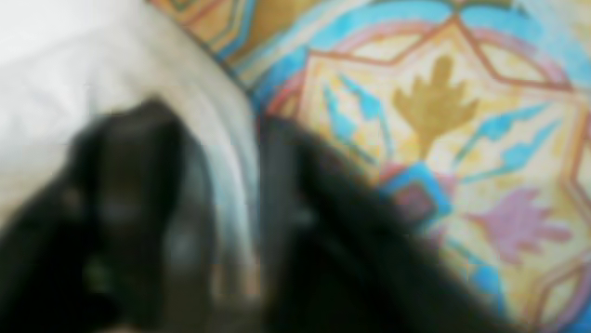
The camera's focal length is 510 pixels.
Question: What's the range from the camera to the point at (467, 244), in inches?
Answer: 4.6 inches

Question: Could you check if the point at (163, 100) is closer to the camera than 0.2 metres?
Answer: yep

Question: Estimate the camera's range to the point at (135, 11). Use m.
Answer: 0.110 metres

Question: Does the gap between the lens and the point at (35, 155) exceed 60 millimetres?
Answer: yep

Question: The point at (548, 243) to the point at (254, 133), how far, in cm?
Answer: 6.6 centimetres

